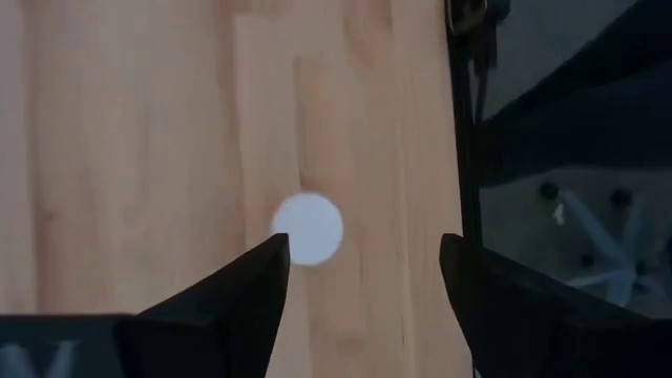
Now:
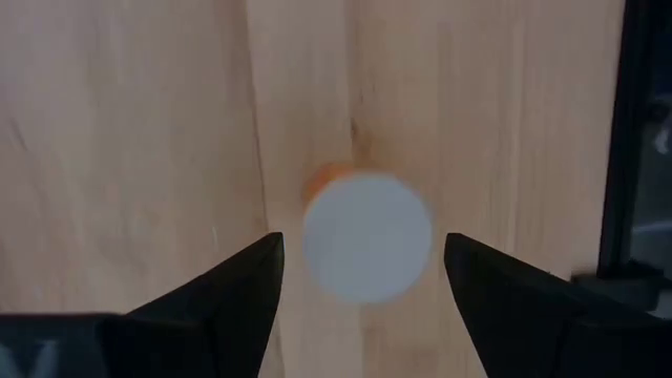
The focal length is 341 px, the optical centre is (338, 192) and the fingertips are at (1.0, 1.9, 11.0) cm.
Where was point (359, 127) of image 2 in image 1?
[305, 176]
